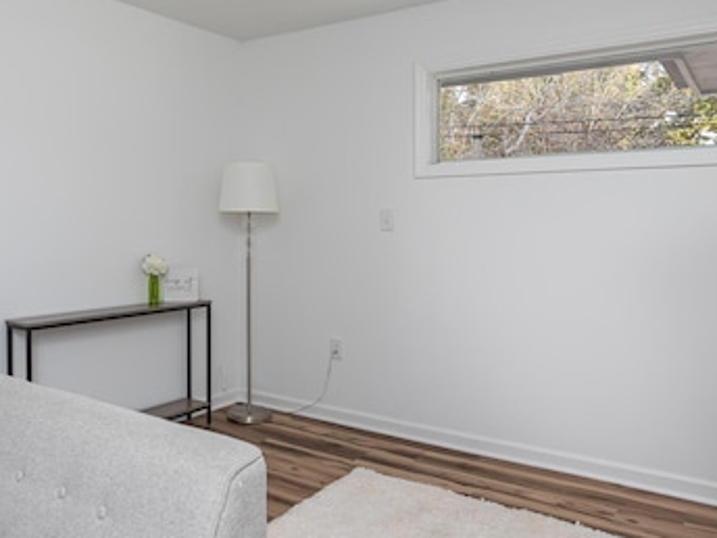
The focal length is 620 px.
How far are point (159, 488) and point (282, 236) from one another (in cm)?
301

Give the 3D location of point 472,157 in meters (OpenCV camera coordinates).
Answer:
(0.63, -0.63, 3.51)

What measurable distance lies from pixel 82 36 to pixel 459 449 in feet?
9.88

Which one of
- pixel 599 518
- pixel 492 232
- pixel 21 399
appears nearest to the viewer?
pixel 21 399

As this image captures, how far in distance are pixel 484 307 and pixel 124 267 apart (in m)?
2.02

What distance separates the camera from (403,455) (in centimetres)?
340

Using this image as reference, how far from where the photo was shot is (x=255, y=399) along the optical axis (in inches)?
168

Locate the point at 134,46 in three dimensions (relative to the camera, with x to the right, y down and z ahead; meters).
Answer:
(-1.29, -1.28, 3.42)

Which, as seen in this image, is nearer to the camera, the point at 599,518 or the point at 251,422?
the point at 599,518

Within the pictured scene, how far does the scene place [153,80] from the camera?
3549 millimetres

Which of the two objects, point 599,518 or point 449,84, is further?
point 449,84

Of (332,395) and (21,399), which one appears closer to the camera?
(21,399)

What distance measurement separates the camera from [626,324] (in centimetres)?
305

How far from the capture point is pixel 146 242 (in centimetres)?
358

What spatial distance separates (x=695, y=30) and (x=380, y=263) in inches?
76.0

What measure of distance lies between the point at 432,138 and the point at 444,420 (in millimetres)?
1587

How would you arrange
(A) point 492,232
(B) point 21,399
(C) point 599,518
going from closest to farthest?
(B) point 21,399 → (C) point 599,518 → (A) point 492,232

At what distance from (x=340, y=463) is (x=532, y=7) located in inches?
99.7

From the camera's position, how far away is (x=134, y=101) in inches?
135

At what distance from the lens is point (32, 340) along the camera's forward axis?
118 inches

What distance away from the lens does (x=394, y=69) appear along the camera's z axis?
3.59m

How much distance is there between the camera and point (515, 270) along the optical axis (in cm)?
331

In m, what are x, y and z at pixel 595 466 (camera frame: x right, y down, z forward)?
(1.14, 0.95, 3.17)
